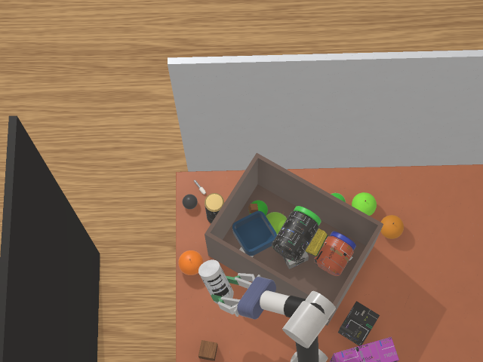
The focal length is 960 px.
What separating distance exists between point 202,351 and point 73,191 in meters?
1.371

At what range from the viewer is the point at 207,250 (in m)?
2.604

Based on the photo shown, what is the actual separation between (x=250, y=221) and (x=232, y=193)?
0.539 feet

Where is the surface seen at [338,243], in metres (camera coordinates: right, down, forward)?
(0.260, 0.167, 2.579)

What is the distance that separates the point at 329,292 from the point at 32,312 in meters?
0.796

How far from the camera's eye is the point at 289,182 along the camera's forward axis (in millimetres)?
2555

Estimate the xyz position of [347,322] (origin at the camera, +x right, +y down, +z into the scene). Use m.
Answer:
(0.278, 0.371, 2.516)

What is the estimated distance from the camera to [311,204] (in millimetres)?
2620

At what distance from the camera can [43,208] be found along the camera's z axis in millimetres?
2644

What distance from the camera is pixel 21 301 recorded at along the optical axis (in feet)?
7.754

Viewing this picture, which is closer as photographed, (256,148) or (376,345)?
(376,345)

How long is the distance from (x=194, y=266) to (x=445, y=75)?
0.915 metres

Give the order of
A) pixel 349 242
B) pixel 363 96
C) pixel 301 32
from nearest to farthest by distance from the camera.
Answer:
pixel 349 242, pixel 363 96, pixel 301 32

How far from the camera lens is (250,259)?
2.436 metres

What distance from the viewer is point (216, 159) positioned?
3.402 metres

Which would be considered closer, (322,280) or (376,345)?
(376,345)

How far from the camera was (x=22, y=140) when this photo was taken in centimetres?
241.3
